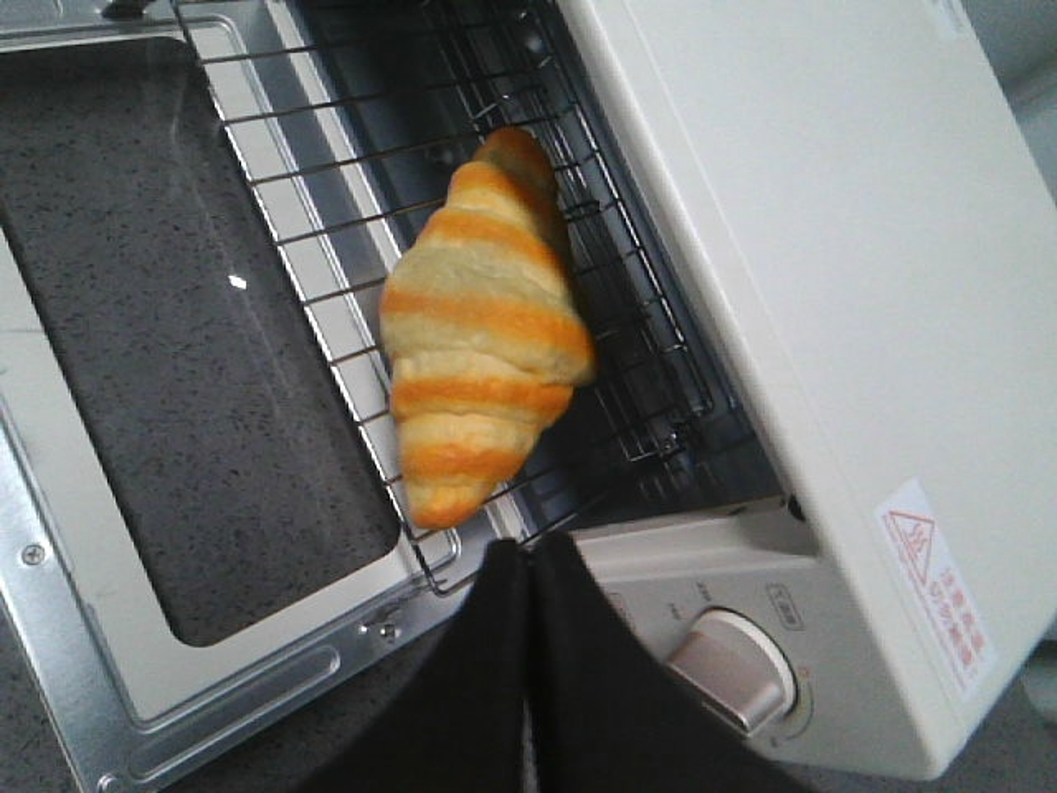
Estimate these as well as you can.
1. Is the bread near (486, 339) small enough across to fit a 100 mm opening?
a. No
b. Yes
b
